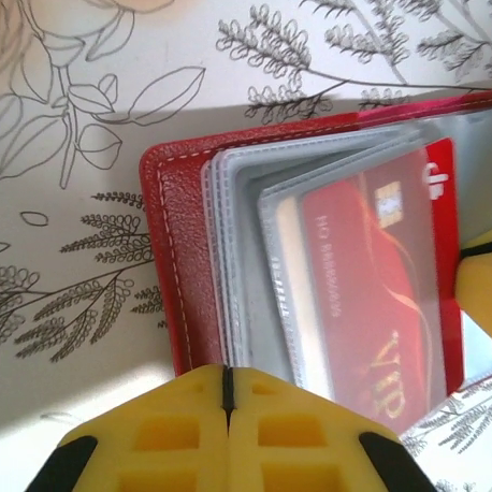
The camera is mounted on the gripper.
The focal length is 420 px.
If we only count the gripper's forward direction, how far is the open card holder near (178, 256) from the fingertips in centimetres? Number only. 1.5
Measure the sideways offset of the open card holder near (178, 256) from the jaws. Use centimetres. left by 1.1
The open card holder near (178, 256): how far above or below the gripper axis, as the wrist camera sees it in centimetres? up by 2.5
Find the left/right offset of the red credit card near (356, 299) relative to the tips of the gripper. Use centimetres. right by 3.4
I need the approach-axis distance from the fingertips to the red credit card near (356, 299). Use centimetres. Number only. 2.3
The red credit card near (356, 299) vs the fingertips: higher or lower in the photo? higher
